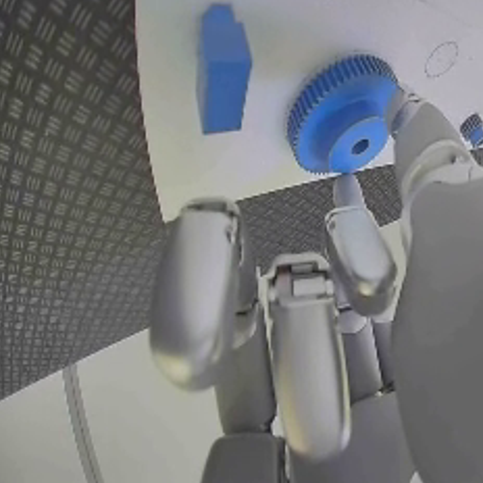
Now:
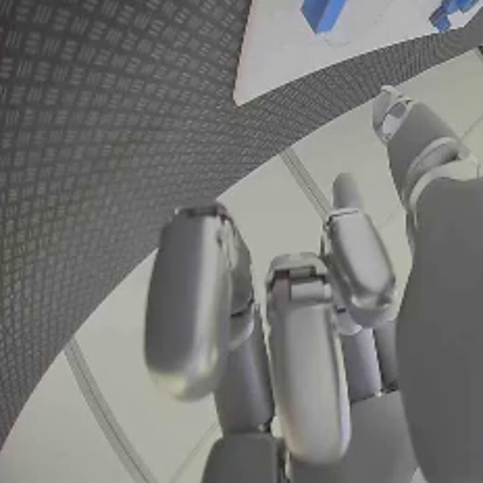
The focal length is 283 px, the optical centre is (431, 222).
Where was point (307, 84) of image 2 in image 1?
[292, 199]
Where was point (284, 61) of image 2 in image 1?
[237, 164]
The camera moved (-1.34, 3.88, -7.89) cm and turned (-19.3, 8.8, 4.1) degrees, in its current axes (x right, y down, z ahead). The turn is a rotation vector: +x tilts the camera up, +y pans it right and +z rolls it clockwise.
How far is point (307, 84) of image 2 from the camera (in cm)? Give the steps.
Match in image 1: (292, 199)
Lens distortion: too large to triangulate
Estimated depth ≈ 23.4 cm
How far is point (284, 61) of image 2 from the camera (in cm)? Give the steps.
Match in image 1: (237, 164)
Lens distortion: too large to triangulate
Estimated depth ≈ 17.1 cm
